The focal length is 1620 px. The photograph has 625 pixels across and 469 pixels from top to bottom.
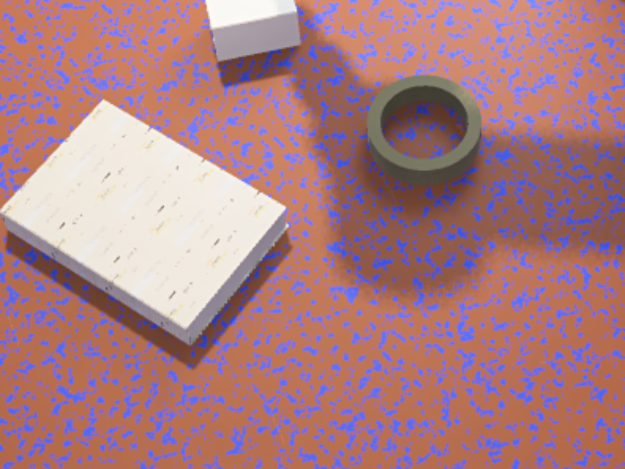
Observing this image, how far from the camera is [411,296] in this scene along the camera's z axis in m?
1.333

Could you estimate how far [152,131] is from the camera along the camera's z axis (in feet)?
4.570

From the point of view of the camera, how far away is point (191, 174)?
4.491ft

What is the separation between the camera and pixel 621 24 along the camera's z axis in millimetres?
1456

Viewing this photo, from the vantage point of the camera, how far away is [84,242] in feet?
4.406

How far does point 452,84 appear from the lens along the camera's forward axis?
1406 mm

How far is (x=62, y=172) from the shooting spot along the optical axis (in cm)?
137.8

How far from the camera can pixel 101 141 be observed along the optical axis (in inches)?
54.78

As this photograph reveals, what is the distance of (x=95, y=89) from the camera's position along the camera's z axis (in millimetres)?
1457
